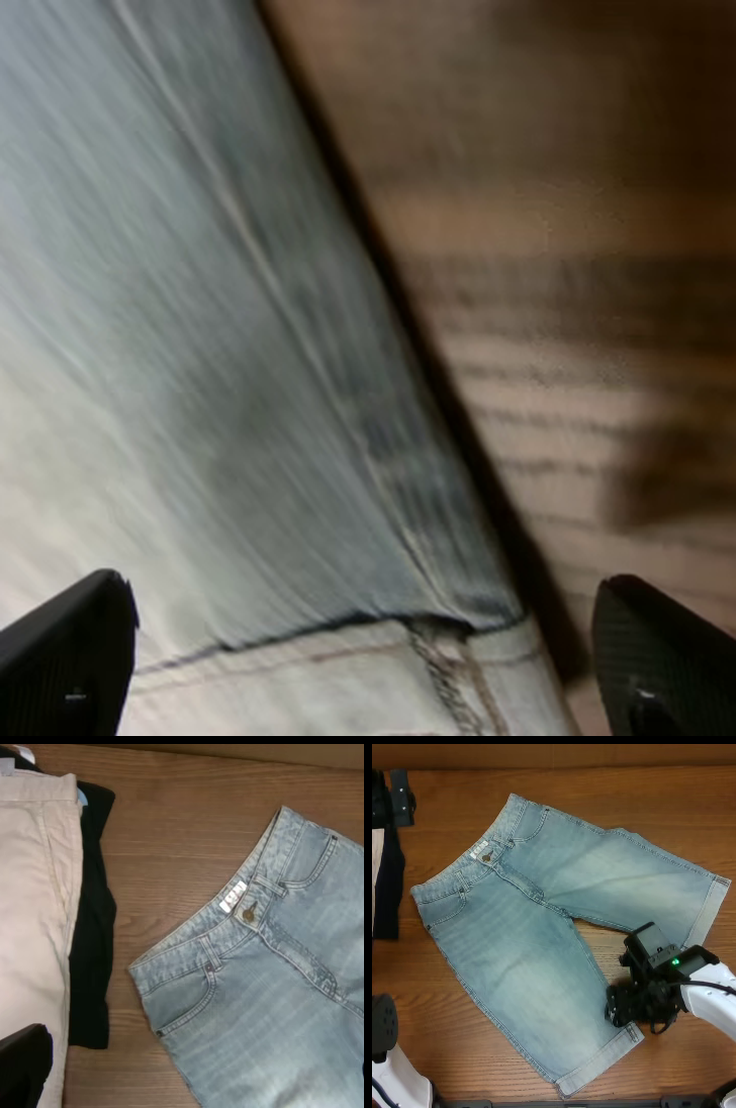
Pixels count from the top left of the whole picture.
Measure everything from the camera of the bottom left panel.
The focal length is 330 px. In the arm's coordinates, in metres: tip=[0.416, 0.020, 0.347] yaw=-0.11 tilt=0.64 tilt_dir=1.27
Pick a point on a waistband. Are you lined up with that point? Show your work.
Waistband: at (235, 906)
Going straight down, the gripper lands at: (173, 996)
Error right in the picture ≈ 0.086 m
Error up in the picture ≈ 0.127 m
Picture right, in the arm's axes = (cos(yaw), sin(yaw)) = (cos(-0.11), sin(-0.11)) = (0.994, -0.110)
Picture up, in the arm's axes = (-sin(yaw), cos(yaw)) = (0.110, 0.994)
Move = error right · picture right + error up · picture up = 0.086 · (0.994, -0.110) + 0.127 · (0.110, 0.994) = (0.099, 0.117) m
Target = tip + move = (0.416, 0.020) + (0.099, 0.117) = (0.515, 0.137) m
Length of the move = √(0.099² + 0.117²) = 0.153 m
Lined up (within 0.02 m)? 0.153 ≥ 0.02, so no
